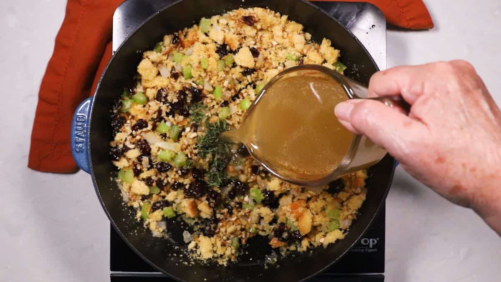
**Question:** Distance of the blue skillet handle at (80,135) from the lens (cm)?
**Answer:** ~64.7 cm.

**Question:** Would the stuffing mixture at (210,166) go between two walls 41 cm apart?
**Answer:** Yes.

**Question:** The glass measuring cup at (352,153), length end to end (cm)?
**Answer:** ~15.2 cm.

